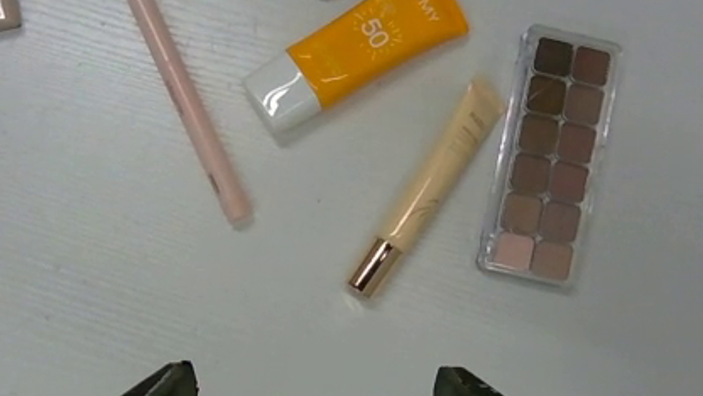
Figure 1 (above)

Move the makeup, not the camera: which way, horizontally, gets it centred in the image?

left

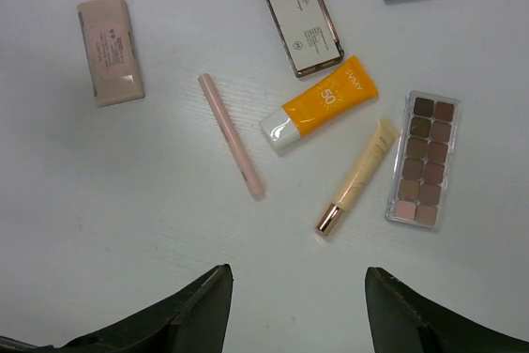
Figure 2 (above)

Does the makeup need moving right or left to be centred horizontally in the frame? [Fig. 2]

right

